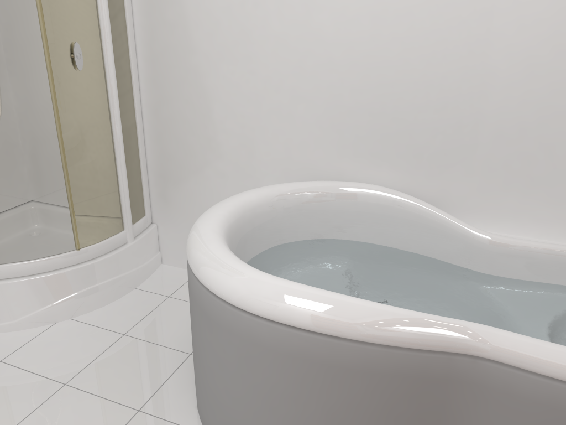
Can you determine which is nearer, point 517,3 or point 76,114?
point 517,3

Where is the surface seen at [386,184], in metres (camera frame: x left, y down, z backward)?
(-0.44, -0.12, -2.06)

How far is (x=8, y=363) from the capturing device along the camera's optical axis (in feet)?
6.33

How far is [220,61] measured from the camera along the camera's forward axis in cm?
216

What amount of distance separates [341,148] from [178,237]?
1039 mm

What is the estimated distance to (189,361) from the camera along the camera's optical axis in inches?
76.9

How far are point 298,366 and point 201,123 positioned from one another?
4.61ft

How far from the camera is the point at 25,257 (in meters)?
2.53

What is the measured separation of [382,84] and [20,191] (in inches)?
84.5

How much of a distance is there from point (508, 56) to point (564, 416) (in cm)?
119

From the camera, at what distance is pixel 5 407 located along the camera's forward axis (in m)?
1.71

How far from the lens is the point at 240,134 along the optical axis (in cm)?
225

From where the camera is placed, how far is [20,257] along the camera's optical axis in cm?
252

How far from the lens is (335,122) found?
2056mm

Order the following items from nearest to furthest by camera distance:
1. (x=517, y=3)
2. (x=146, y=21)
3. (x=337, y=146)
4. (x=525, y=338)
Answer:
(x=525, y=338), (x=517, y=3), (x=337, y=146), (x=146, y=21)

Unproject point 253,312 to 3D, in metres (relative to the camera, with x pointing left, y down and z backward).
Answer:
(0.07, 0.25, -1.23)

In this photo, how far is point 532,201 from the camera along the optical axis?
187cm

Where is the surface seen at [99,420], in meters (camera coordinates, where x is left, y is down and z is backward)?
(0.62, 0.71, -1.66)

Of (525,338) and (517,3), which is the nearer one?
(525,338)

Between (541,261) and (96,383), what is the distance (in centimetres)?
166

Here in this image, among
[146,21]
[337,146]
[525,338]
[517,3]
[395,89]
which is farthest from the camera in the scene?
[146,21]

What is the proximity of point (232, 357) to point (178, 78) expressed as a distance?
1.42 m
